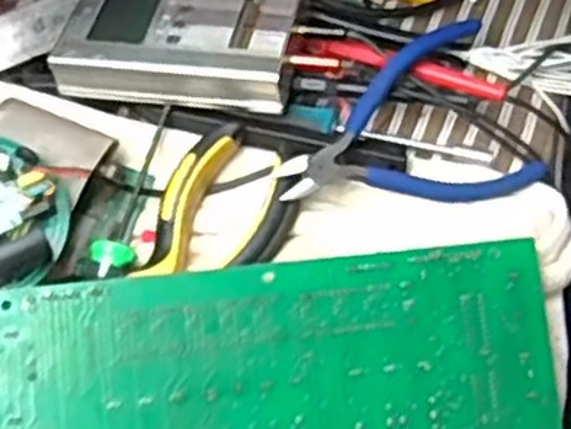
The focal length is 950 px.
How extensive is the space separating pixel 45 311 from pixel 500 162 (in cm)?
21.1

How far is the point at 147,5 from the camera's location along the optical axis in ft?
1.461

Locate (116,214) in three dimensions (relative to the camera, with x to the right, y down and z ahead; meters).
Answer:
(-0.075, -0.001, 0.444)

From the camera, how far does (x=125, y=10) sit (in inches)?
17.50

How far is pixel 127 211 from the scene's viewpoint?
44.5cm

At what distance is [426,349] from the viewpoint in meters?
0.385

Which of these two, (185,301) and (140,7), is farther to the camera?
(140,7)

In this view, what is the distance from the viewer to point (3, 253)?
382mm

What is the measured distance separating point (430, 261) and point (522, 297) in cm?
4.3

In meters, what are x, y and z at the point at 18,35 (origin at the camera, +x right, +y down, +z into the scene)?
(-0.129, -0.088, 0.478)

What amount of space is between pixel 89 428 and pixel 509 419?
0.162 metres

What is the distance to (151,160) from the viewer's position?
0.445 metres

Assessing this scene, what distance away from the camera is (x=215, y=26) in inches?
16.91

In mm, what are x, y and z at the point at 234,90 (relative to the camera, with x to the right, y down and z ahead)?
(-22, -55, 424)

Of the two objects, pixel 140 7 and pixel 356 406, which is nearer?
pixel 356 406

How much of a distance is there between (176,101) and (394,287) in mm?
133

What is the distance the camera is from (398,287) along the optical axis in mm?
386

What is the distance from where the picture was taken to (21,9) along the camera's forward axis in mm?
492

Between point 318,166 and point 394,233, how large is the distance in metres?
0.051

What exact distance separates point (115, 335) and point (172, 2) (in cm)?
16.1
